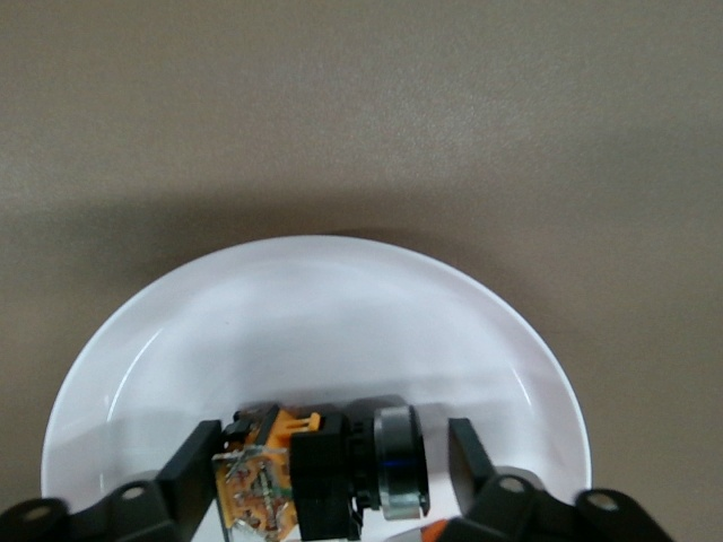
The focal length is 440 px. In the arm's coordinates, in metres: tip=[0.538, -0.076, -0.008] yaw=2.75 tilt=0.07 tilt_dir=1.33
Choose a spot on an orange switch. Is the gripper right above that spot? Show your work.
Orange switch: at (322, 475)
Going straight down, the gripper lands at: (335, 431)
Gap right in the image ~ -0.002 m
Gap up in the image ~ 0.002 m
Image right, in the arm's axes = (cos(yaw), sin(yaw)) = (cos(2.75), sin(2.75)) = (-0.924, 0.382)
Image up, in the arm's axes = (-sin(yaw), cos(yaw)) = (-0.382, -0.924)
Move = gap right * image right + gap up * image up = -0.002 * (-0.924, 0.382) + 0.002 * (-0.382, -0.924) = (0.001, -0.003) m
New position = tip + move = (0.538, -0.076) + (0.001, -0.003) = (0.539, -0.079) m
Length of the move = sqrt(0.001**2 + (-0.003)**2) = 0.003 m
Lined up (within 0.02 m)? 0.003 < 0.02, so yes
